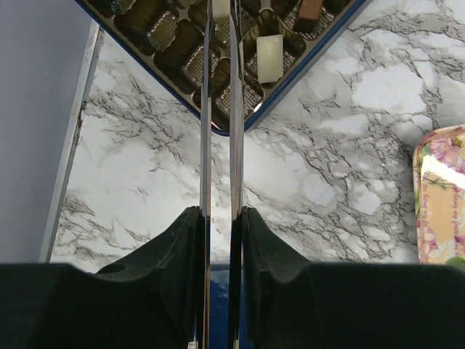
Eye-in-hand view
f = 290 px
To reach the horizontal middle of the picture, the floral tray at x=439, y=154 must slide left.
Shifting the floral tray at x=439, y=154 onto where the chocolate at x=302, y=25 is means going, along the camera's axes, 12.0 cm left, 9.6 cm up and 2.2 cm back.
